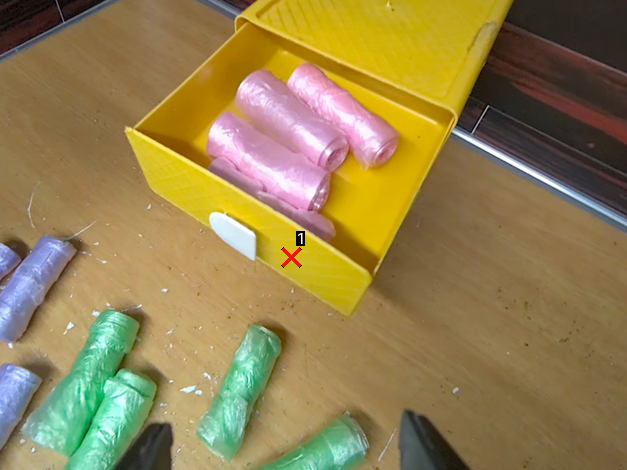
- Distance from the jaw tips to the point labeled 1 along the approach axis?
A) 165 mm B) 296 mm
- A)
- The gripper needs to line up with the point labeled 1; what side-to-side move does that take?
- right: 8 mm
